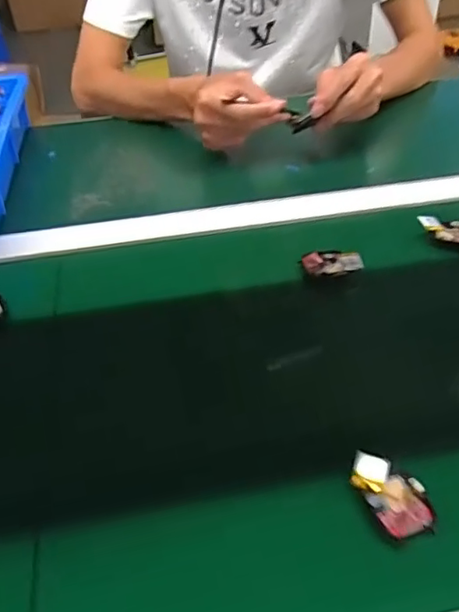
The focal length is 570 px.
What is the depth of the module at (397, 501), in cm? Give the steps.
Endpoints: (358, 450), (417, 535)
Physical size: about 6.5 cm
Apparent size = sqrt((417 - 358)^2 + (535 - 450)^2) = 103 px
Distance from the camera = focal length * physical size / apparent size = 570 * 6.5 / 103 = 36.0 cm
